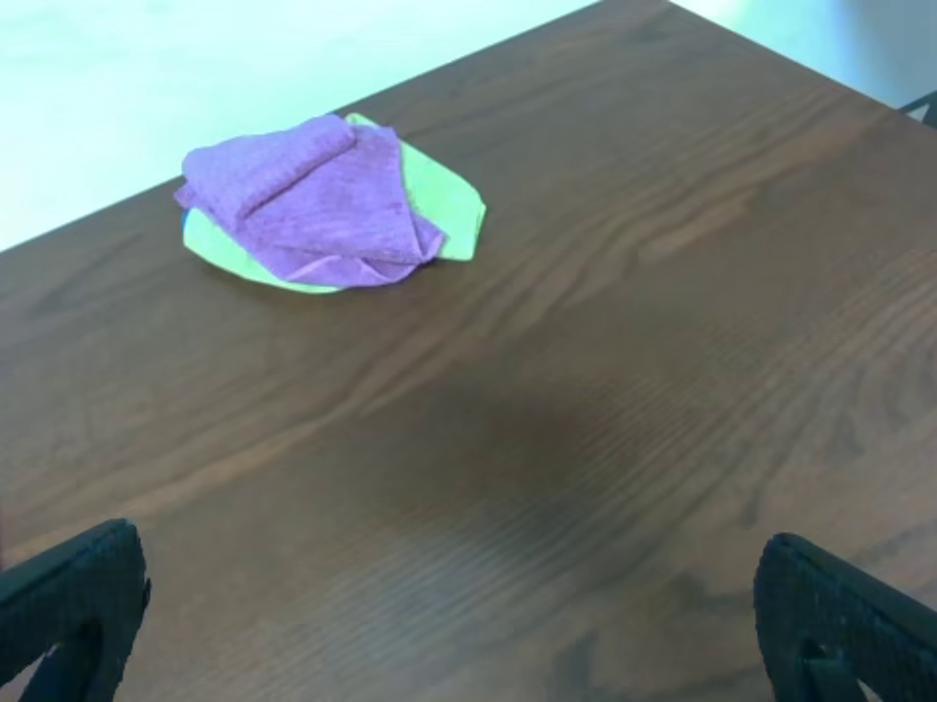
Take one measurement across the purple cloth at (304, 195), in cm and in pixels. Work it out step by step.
Actual size ≈ 12.2 cm
Opposite edges: (288, 131), (327, 284)
Size in the image = √((327 - 288)² + (284 - 131)²) = 158 px
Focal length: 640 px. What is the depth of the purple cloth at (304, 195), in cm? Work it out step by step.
Distance = focal length × actual size / size in the image = 640 × 12.2 / 158 = 49.4 cm
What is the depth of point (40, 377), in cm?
47.1
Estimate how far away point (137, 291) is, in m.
0.514
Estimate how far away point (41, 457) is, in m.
0.425
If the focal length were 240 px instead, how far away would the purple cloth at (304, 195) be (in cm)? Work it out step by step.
Distance = focal length × actual size / size in the image = 240 × 12.2 / 158 = 18.5 cm
